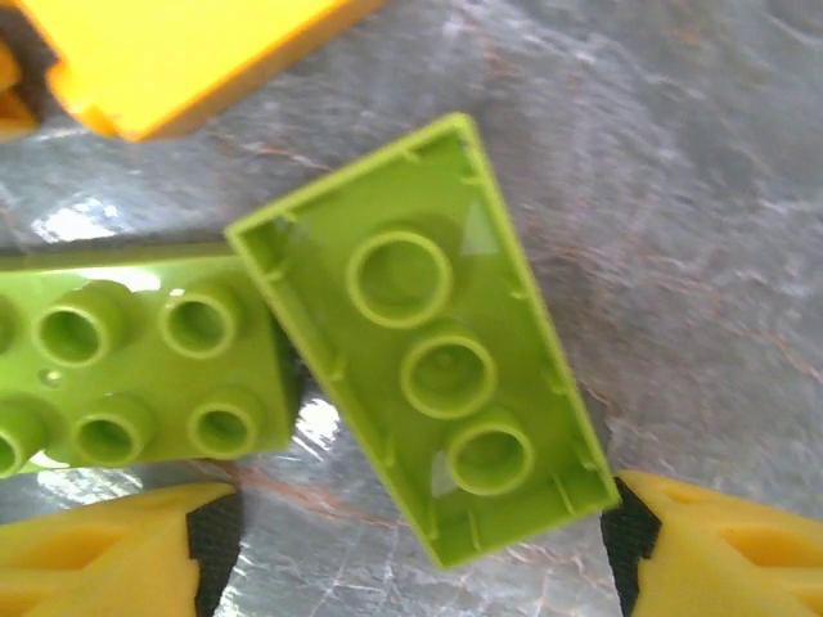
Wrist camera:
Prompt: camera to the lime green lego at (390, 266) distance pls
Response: It's 6.9 cm away.

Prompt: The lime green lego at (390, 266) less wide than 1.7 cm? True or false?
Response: false

